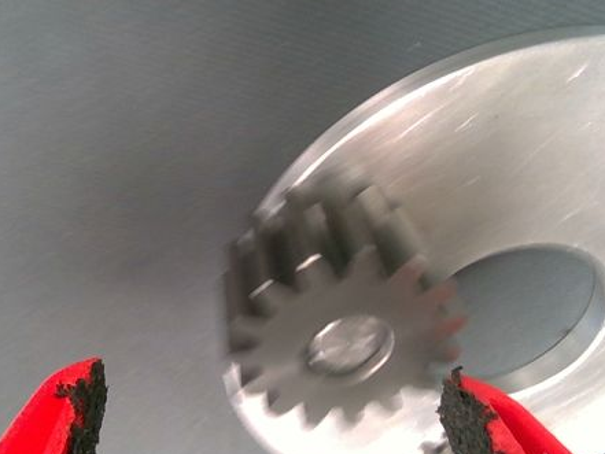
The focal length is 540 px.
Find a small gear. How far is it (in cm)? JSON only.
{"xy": [342, 321], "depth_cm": 10.5}
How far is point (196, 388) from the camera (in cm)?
14.7
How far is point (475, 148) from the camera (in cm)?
10.5
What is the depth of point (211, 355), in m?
0.140
